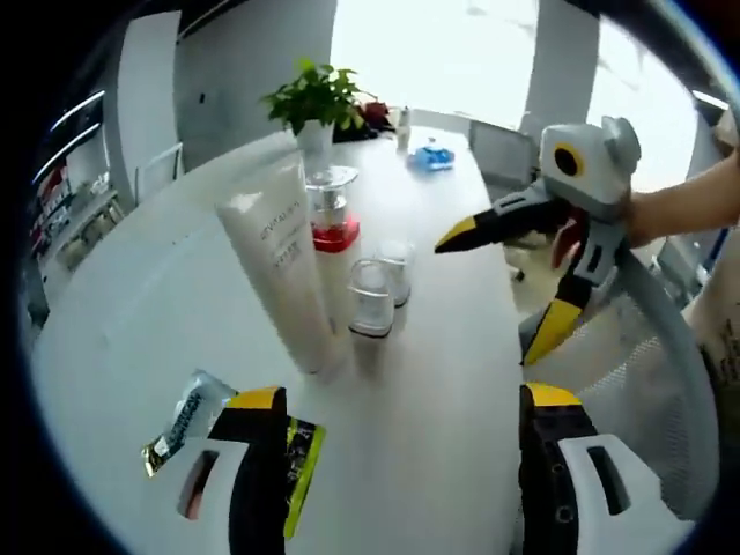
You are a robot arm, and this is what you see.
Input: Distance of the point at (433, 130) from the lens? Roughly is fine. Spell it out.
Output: One hundred forty-two centimetres
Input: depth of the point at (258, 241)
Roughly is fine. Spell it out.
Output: Nine centimetres
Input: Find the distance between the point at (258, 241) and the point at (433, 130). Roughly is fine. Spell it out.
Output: One hundred seventy-one centimetres
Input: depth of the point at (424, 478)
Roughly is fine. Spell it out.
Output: Fifteen centimetres
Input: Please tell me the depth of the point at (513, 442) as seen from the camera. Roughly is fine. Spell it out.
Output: Seventeen centimetres
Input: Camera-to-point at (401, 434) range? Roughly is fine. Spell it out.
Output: Eighteen centimetres
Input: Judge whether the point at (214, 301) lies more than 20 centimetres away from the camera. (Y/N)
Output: Y
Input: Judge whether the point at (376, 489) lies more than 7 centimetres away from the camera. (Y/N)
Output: Y
